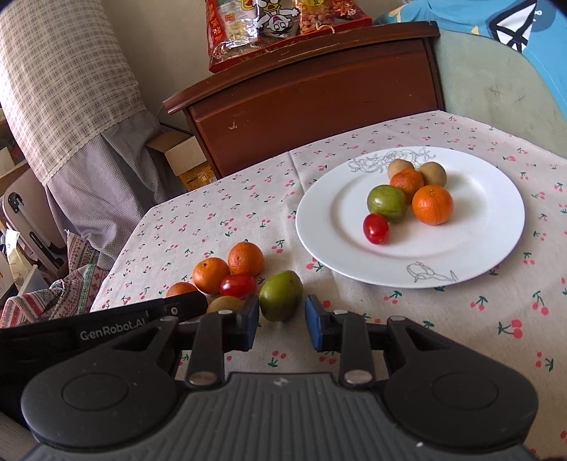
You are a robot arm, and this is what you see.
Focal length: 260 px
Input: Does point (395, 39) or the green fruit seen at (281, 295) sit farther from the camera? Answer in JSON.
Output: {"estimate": "point (395, 39)"}
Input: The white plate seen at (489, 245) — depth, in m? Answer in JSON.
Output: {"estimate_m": 0.13}
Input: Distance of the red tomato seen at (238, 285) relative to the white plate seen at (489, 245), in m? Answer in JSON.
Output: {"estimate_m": 0.18}
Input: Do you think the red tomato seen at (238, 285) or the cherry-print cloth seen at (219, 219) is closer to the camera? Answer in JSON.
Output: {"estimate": "red tomato"}
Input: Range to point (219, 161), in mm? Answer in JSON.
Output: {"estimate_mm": 452}
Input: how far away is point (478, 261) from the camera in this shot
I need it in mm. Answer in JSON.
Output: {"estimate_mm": 127}
